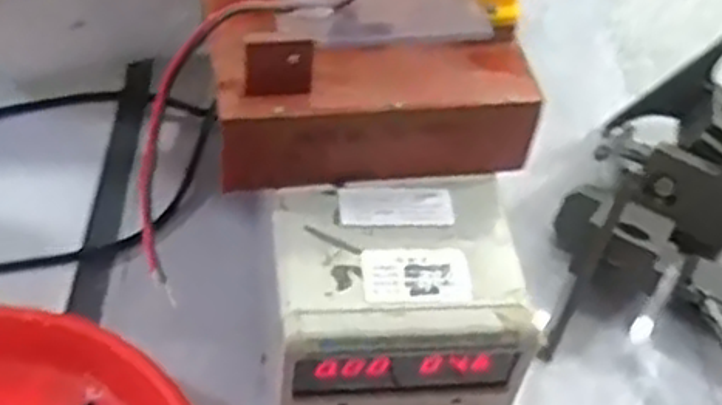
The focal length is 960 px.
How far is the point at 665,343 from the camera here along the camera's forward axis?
64.5 centimetres

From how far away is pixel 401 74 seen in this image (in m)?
0.507

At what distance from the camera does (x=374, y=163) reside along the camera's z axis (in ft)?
1.667

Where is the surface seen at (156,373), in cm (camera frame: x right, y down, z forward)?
(-11.8, 9.9, 55.8)

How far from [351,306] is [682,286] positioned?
11.01 inches

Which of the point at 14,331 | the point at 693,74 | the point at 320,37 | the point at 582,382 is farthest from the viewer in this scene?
the point at 693,74

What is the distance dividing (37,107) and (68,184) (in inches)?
4.07

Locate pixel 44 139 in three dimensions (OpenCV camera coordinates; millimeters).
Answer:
(-244, -48, 734)

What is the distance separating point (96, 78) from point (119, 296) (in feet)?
0.699

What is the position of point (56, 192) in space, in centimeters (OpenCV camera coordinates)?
(-22.0, -0.7, 68.9)

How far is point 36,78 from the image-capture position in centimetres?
75.4

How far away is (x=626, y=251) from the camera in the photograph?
0.621m

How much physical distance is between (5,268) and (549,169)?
409 mm

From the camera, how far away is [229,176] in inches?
19.47

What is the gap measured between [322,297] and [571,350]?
24.1cm

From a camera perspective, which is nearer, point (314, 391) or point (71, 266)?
point (314, 391)

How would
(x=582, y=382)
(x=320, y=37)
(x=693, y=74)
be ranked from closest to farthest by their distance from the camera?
(x=320, y=37) < (x=582, y=382) < (x=693, y=74)

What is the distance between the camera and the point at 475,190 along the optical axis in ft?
1.702

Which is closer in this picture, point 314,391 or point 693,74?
point 314,391

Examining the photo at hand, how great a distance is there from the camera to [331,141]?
484mm

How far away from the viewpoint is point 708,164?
71.1 centimetres

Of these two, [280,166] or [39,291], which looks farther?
[39,291]

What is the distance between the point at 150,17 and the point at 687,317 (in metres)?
0.458
